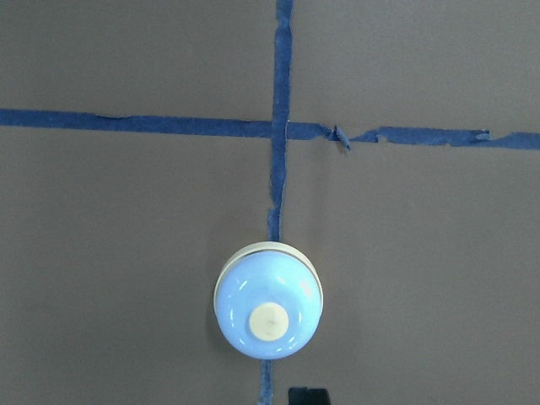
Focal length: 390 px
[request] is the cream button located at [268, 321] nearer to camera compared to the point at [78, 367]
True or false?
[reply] true
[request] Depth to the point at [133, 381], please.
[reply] 24.6 centimeters
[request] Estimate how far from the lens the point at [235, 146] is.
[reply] 23.4 centimeters
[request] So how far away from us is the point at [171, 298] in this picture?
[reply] 24.2 centimeters
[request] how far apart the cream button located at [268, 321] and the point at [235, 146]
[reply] 10.2 centimeters
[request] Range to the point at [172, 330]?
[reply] 24.4 centimeters
